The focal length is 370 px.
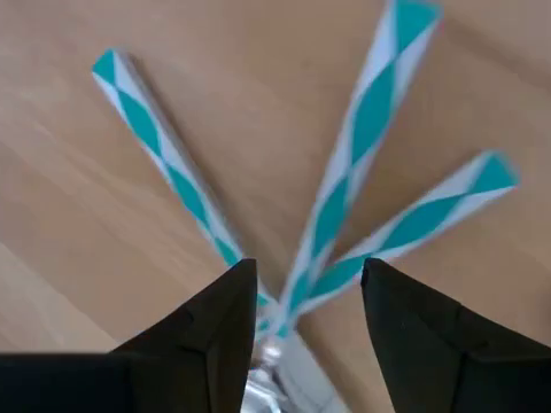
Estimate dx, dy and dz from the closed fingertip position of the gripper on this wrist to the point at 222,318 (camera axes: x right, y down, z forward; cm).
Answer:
(-2.2, 0.0, -4.2)

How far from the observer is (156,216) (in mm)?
163

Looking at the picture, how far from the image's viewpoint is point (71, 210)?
6.92 inches

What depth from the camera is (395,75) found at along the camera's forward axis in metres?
0.122

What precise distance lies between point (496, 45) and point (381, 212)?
0.065 m

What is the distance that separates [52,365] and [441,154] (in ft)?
0.410

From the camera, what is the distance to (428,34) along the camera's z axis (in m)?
0.118

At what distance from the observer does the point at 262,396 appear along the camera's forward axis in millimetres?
152

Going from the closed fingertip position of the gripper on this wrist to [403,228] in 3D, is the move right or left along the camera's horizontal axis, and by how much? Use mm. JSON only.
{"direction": "right", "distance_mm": 34}

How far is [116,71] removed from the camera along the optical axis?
15.1 centimetres

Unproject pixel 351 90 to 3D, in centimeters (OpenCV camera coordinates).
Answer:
(2.7, -4.1, 13.2)

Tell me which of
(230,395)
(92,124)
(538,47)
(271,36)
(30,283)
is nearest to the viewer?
(230,395)

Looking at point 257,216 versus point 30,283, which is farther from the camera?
point 30,283

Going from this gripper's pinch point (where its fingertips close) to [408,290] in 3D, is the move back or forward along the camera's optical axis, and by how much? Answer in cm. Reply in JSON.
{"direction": "back", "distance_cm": 3.0}

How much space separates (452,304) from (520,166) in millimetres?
73

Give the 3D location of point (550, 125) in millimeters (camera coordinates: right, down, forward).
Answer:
(88, -26, 116)

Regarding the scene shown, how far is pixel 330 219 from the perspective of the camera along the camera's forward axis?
5.42 inches

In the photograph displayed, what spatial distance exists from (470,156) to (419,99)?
0.026 m

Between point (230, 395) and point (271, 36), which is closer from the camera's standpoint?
point (230, 395)

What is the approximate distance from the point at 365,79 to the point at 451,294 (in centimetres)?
8.2

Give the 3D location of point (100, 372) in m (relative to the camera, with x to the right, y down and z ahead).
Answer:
(-0.016, 0.016, 0.035)

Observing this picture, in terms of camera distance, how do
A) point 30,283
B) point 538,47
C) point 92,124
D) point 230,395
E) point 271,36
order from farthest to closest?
1. point 30,283
2. point 92,124
3. point 271,36
4. point 538,47
5. point 230,395

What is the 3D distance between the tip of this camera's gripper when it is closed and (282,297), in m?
0.042

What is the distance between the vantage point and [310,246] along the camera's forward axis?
0.140 meters

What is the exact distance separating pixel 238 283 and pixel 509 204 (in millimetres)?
97

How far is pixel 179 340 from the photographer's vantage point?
59mm

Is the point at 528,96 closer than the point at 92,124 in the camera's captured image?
Yes
